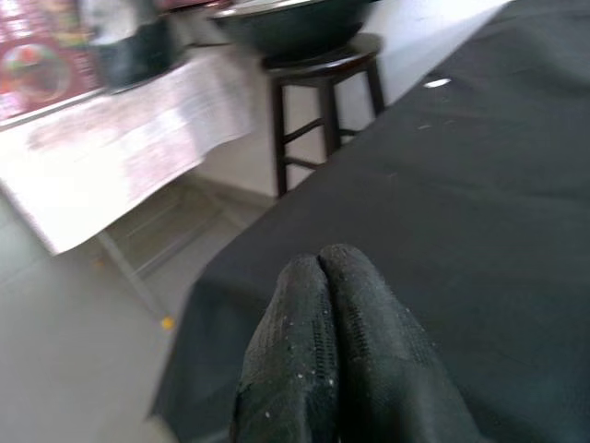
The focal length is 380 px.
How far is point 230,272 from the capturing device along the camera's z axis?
207mm

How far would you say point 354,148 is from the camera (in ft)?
0.976

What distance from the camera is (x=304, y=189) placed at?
260 millimetres

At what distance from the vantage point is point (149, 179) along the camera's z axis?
0.772m

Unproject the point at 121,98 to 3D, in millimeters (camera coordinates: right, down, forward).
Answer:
(-331, -228, 698)

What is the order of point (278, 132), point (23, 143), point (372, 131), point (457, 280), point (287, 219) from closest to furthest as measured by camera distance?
point (457, 280) → point (287, 219) → point (372, 131) → point (23, 143) → point (278, 132)

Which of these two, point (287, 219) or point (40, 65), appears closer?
point (287, 219)

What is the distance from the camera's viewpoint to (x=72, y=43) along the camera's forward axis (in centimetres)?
64.0

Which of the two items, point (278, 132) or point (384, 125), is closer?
point (384, 125)

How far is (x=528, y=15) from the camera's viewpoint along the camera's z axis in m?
0.535

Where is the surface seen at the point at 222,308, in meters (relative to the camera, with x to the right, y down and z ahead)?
(-0.042, 0.048, 0.205)

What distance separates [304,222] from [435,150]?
11.6 cm

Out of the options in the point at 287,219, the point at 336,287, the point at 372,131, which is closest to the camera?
the point at 336,287

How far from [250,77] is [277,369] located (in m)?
0.905

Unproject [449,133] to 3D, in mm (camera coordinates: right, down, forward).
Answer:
(116, -68, 290)

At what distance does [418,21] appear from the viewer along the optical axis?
798 millimetres

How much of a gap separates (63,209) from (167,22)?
446 mm

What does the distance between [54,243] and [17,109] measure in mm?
233

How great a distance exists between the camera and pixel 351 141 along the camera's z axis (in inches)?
12.20

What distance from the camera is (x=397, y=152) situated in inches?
11.00

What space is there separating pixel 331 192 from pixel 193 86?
0.652 metres

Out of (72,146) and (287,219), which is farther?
(72,146)
